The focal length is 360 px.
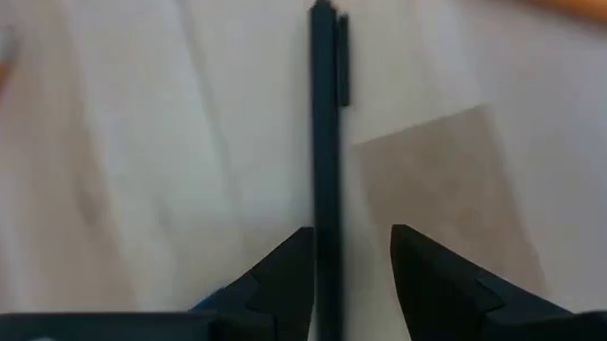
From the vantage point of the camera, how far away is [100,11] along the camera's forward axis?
12.8cm

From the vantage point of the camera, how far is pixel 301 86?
0.117 m

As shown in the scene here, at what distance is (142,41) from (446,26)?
10.1 cm

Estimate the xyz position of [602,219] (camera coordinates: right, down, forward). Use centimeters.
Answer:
(8.8, 1.4, 10.1)

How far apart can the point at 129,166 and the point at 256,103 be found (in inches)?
1.90

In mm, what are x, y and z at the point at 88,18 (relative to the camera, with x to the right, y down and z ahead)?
(-75, -53, 129)

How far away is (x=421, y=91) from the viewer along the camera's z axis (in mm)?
111

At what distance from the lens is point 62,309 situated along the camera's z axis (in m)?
0.123

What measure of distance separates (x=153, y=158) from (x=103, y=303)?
5.1 centimetres

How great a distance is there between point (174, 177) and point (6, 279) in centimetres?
7.0

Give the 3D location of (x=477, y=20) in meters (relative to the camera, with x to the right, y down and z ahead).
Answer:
(0.054, -0.047, 0.110)

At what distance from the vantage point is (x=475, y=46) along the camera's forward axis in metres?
0.110

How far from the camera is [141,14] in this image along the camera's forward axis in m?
0.126

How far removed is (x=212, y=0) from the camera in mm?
123

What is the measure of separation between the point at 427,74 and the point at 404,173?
0.032 meters

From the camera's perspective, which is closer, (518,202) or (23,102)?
(518,202)

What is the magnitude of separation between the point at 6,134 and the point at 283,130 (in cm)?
10.0

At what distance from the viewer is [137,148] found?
4.85 inches

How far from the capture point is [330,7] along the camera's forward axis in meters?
0.114

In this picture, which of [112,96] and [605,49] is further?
[112,96]
